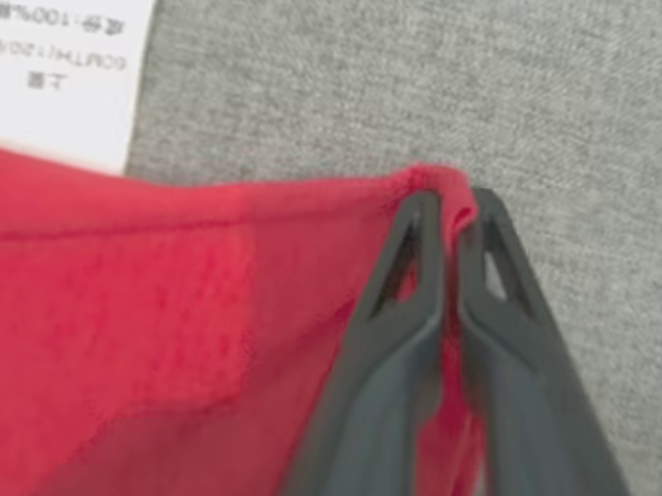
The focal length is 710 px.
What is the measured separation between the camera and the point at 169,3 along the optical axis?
0.11 m

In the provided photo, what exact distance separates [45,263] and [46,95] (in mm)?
24

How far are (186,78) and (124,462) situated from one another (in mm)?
54

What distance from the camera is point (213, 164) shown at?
0.350 feet

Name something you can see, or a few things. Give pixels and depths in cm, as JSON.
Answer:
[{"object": "white care label", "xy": [49, 68], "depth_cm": 10.5}]

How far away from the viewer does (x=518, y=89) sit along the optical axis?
0.11 m

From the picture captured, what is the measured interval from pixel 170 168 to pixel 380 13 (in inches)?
1.56

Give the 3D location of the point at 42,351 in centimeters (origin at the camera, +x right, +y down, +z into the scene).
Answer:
(-3.8, 1.3, 10.3)

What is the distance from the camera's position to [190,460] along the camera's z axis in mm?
104

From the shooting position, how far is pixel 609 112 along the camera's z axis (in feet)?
0.36

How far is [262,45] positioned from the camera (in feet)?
0.35

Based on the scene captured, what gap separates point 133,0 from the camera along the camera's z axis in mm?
106

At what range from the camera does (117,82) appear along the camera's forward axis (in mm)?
105

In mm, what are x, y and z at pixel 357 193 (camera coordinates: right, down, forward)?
(4, -8, 105)
